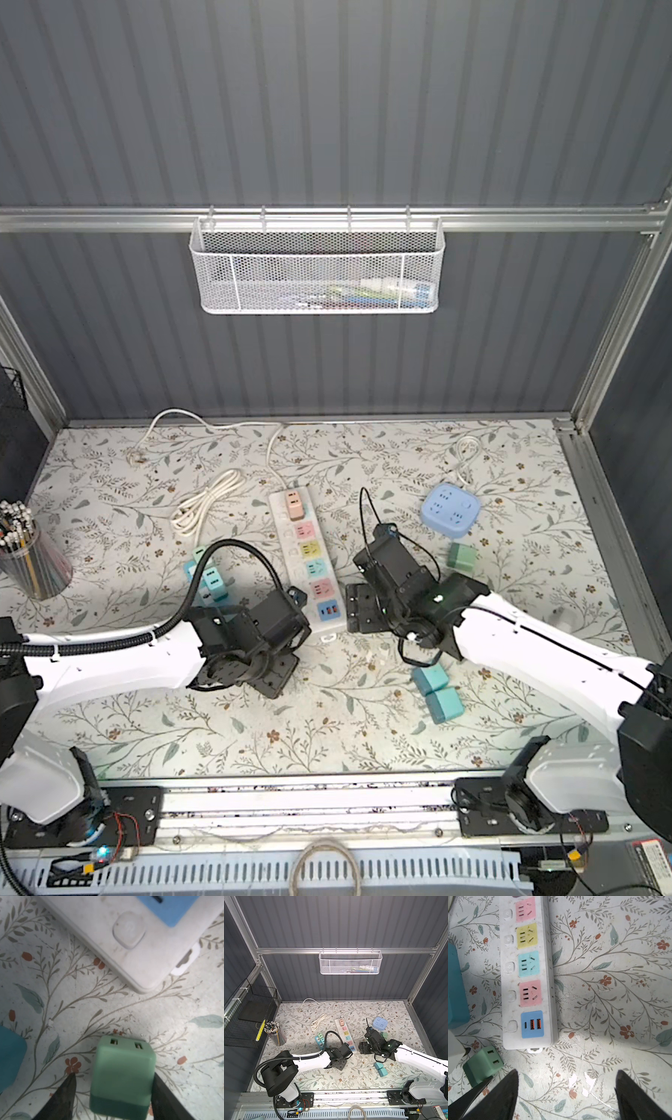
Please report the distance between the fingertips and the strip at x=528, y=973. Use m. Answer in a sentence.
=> The strip at x=528, y=973 is 0.143 meters away.
